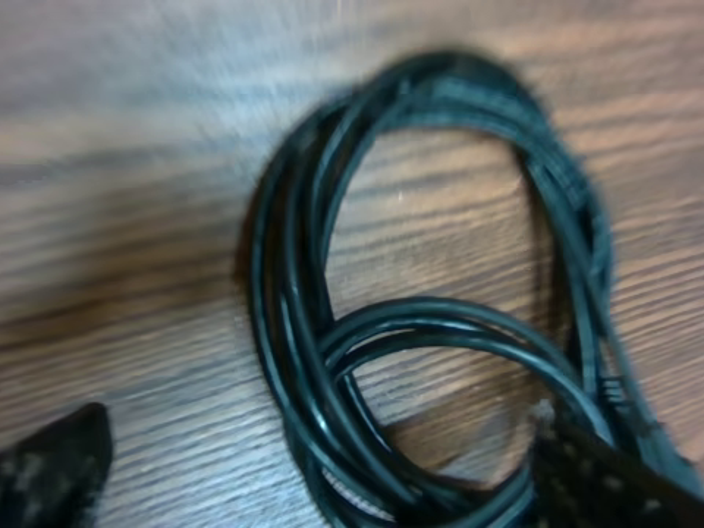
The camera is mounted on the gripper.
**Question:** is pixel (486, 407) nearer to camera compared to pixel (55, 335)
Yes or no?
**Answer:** No

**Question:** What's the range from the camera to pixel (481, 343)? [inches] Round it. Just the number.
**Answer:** 5

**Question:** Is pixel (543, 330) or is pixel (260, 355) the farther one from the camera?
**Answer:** pixel (543, 330)

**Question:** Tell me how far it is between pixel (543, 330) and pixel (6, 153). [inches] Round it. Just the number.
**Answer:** 7

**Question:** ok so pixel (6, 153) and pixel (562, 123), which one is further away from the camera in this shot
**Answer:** pixel (562, 123)

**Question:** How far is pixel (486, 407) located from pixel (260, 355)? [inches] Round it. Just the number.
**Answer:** 3

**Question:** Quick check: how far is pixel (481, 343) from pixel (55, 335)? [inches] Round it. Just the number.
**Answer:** 5

